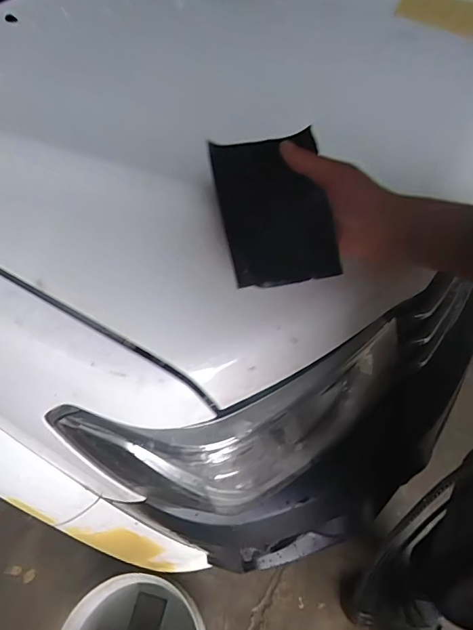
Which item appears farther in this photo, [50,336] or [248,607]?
[248,607]

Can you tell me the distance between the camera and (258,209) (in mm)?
372

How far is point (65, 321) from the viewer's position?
0.452 metres

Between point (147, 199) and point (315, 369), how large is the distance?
0.294 metres

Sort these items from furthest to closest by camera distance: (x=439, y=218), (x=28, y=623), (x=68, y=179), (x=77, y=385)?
(x=28, y=623) → (x=68, y=179) → (x=77, y=385) → (x=439, y=218)

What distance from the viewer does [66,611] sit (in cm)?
118.9

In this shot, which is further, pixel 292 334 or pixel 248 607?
pixel 248 607

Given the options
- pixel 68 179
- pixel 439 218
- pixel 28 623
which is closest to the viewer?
pixel 439 218

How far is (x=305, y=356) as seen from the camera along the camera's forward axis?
451 mm

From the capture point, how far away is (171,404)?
16.78 inches

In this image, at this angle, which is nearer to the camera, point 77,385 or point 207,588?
point 77,385

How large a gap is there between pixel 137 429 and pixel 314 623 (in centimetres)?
110.3

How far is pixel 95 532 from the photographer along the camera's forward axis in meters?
0.666

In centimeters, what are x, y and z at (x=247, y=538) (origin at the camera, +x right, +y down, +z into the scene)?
(1.5, 31.8, 58.9)

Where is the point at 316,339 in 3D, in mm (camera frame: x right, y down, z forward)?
(87, 26, 449)

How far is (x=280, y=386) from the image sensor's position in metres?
0.450

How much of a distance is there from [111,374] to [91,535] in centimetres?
40.4

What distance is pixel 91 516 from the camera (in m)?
0.642

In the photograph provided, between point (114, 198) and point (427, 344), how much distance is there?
48.7cm

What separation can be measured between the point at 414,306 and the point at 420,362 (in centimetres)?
14.7

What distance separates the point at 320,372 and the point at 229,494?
0.198 m

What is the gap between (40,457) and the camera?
59.7 cm

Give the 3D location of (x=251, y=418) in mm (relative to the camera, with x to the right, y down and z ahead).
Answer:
(17, 113, 449)
